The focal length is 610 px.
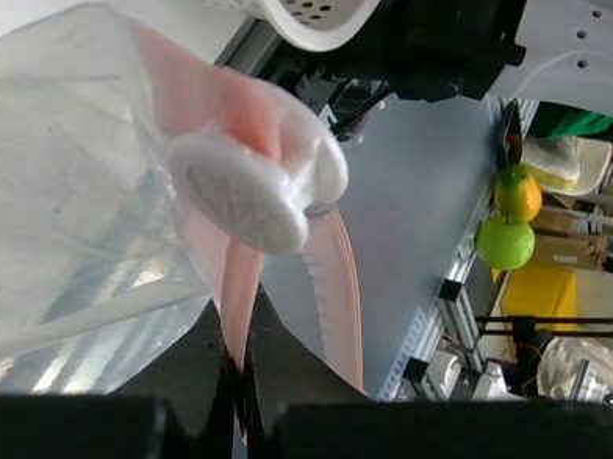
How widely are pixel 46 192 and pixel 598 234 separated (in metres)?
4.26

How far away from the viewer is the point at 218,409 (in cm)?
7.3

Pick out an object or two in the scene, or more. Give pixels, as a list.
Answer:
- zipper (336, 295)

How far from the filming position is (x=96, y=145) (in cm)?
32.5

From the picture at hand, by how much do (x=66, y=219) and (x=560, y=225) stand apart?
13.825 feet

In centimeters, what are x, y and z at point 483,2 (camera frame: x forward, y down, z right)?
(40.1, -14.8, 11.3)

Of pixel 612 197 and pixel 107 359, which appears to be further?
pixel 612 197

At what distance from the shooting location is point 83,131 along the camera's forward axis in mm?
317

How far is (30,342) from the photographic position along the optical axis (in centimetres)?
31.9

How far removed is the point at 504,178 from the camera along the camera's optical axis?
94.3 cm

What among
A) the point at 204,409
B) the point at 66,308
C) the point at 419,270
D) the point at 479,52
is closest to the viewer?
the point at 204,409

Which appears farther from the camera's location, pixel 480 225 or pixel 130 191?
pixel 480 225

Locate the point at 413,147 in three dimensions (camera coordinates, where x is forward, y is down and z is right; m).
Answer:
(0.689, -0.093, 0.116)

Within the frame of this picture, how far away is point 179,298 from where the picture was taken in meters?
0.41

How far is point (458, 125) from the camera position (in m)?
0.79

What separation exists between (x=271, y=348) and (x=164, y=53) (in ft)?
0.93

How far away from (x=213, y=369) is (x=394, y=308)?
666 millimetres

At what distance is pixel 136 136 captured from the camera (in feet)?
1.12
